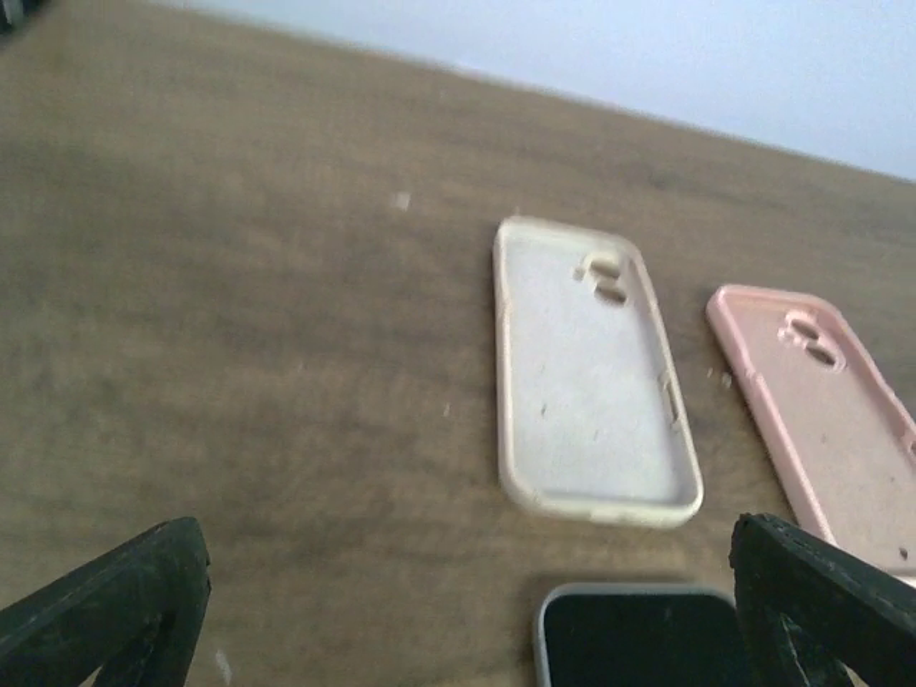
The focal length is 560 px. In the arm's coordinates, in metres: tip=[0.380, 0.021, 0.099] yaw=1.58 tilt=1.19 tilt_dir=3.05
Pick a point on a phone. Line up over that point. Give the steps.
Phone: pixel (603, 636)
Spot straight below the gripper: (394, 670)
Gap right in the image ~ 0.063 m
Gap up in the image ~ 0.011 m
Image right, in the arm's axes = (cos(yaw), sin(yaw)) = (cos(1.58), sin(1.58)) = (-0.009, 1.000)
Image up, in the arm's axes = (-sin(yaw), cos(yaw)) = (-1.000, -0.009)
Move = gap right * image right + gap up * image up = 0.063 * (-0.009, 1.000) + 0.011 * (-1.000, -0.009) = (-0.012, 0.063) m
Target = tip + move = (0.380, 0.021) + (-0.012, 0.063) = (0.368, 0.084) m
Length of the move = sqrt((-0.012)**2 + 0.063**2) = 0.064 m
Lined up to begin with (within 0.02 m)? 0.064 >= 0.02, so no
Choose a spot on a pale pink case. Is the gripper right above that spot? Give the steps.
Pale pink case: pixel (837, 432)
Spot straight below the gripper: (394, 670)
Gap right in the image ~ 0.198 m
Gap up in the image ~ 0.107 m
Image right, in the arm's axes = (cos(yaw), sin(yaw)) = (cos(1.58), sin(1.58)) = (-0.009, 1.000)
Image up, in the arm's axes = (-sin(yaw), cos(yaw)) = (-1.000, -0.009)
Move = gap right * image right + gap up * image up = 0.198 * (-0.009, 1.000) + 0.107 * (-1.000, -0.009) = (-0.109, 0.197) m
Target = tip + move = (0.380, 0.021) + (-0.109, 0.197) = (0.271, 0.218) m
Length of the move = sqrt((-0.109)**2 + 0.197**2) = 0.225 m
Lined up (within 0.02 m)? 0.225 >= 0.02, so no
